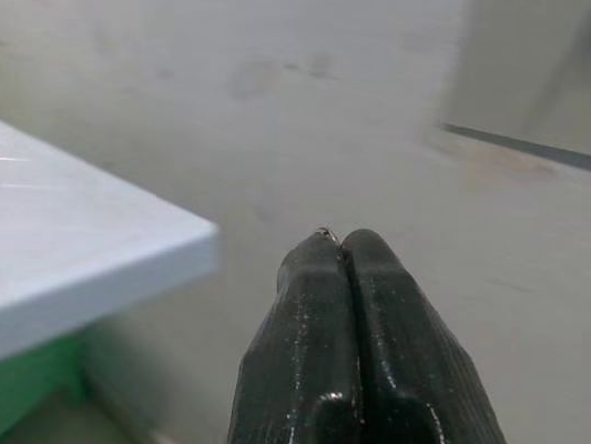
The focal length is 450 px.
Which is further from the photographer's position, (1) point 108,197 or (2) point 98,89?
(2) point 98,89

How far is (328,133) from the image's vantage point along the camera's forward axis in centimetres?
48.5

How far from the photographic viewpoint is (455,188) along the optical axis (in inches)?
16.04

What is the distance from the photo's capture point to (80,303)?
0.339 meters

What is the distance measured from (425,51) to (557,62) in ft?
0.353

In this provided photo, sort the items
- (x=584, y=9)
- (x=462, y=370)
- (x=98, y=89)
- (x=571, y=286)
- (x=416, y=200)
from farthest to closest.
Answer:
(x=98, y=89), (x=416, y=200), (x=571, y=286), (x=584, y=9), (x=462, y=370)

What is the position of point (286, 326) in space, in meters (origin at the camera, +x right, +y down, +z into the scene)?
(-0.001, 0.015, 0.065)

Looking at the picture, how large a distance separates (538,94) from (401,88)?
11.8 cm

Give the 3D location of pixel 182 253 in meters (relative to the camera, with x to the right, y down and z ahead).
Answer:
(-0.101, 0.029, 0.402)

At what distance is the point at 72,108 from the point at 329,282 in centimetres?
91.9

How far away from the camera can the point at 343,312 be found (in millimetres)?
67

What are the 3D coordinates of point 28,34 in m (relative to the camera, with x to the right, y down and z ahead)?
(-0.512, -0.357, 0.865)

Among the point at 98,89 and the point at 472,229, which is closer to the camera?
the point at 472,229

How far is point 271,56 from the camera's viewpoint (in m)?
0.505

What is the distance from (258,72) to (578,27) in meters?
0.320

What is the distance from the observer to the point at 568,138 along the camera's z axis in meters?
0.337

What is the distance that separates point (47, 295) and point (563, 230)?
397mm

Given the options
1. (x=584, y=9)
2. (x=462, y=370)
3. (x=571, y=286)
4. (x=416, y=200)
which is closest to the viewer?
(x=462, y=370)

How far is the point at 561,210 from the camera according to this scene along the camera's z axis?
0.356 m

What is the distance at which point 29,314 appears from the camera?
1.027 ft

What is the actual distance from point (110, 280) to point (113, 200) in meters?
0.150

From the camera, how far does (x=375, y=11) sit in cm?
41.5
